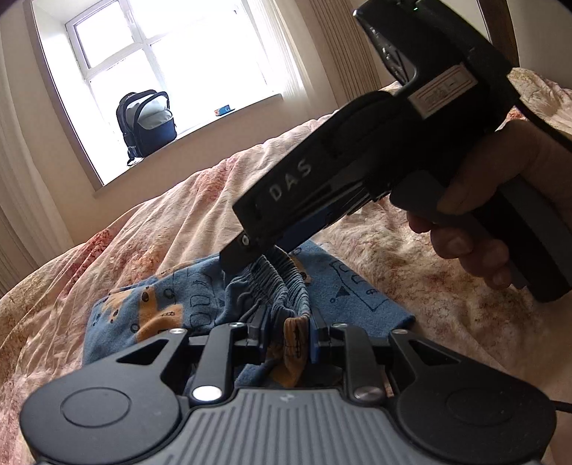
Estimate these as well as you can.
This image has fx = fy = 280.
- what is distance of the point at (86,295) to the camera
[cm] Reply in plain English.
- The z-distance from the camera to the point at (86,295) is 30.5 cm.
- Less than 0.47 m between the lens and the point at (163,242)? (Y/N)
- Y.
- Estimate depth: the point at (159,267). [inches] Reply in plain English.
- Seen from the camera, the point at (159,267) lies at a depth of 12.0 in.
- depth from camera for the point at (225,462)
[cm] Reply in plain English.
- From the viewpoint of this photo, the point at (225,462) is 3.7 cm away.
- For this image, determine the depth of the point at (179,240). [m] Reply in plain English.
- The depth of the point at (179,240) is 0.336 m.
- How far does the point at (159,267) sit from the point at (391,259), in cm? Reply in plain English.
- Taking depth into account, the point at (391,259) and the point at (159,267) are 25.6 cm apart.
